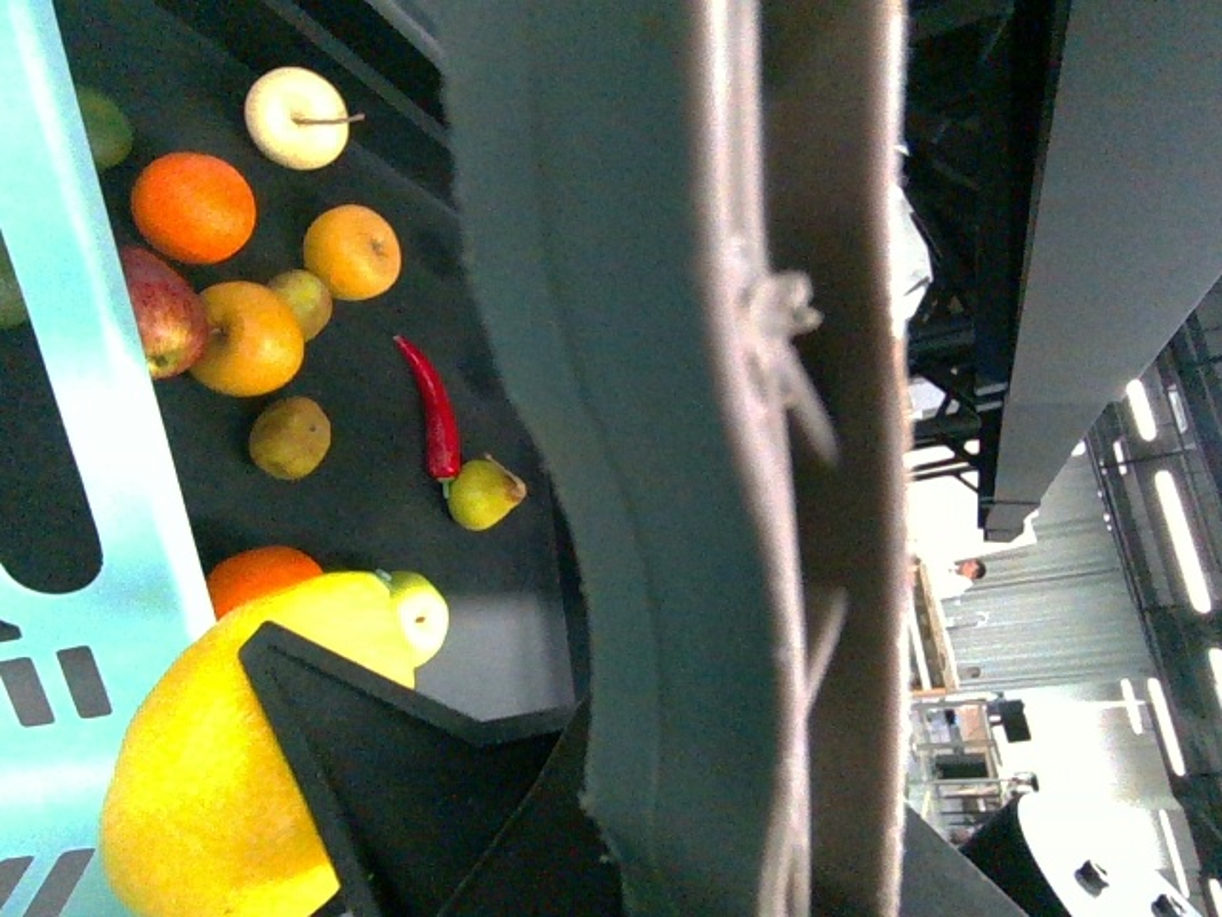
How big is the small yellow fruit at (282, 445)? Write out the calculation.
True span ≈ 6.0 cm
Opposite edges: (261, 467), (320, 409)
Apparent span = √((320 − 261)² + (467 − 409)²) = 83 px
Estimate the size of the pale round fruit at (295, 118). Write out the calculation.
True span ≈ 7.8 cm
Opposite edges: (245, 118), (346, 118)
Apparent span = 346 − 245 = 101 px
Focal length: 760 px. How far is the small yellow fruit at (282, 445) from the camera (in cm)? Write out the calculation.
Distance = focal length × true span ÷ apparent span = 760 × 6.0 ÷ 83 = 54.9 cm
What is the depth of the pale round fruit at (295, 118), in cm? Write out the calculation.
Distance = focal length × true span ÷ apparent span = 760 × 7.8 ÷ 101 = 58.7 cm
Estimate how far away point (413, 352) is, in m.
0.750
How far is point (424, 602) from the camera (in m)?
0.611
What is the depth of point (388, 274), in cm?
66.2
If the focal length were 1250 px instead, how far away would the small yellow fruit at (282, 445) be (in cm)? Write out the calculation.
Distance = focal length × true span ÷ apparent span = 1250 × 6.0 ÷ 83 = 90.4 cm
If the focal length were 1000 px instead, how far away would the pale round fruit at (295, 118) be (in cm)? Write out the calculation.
Distance = focal length × true span ÷ apparent span = 1000 × 7.8 ÷ 101 = 77.2 cm
